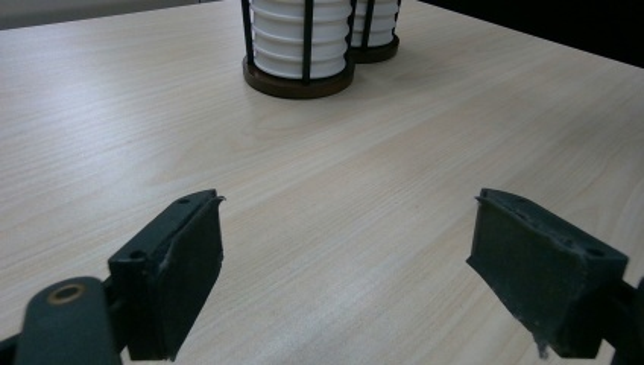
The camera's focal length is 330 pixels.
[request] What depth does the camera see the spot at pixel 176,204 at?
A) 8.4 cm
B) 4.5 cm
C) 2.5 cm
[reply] A)
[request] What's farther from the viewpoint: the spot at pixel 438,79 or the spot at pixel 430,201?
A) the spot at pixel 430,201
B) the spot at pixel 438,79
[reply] B)
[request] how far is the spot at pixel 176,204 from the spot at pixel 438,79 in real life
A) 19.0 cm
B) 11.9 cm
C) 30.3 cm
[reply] C)
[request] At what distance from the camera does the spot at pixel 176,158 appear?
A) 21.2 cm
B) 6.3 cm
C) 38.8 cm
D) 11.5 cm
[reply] A)
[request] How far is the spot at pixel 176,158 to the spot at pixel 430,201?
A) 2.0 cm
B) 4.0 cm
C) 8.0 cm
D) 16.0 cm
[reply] D)
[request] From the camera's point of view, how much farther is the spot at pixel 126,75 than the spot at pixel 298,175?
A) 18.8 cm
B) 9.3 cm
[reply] B)
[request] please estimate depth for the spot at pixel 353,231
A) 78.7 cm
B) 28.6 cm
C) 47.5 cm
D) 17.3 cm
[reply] D)
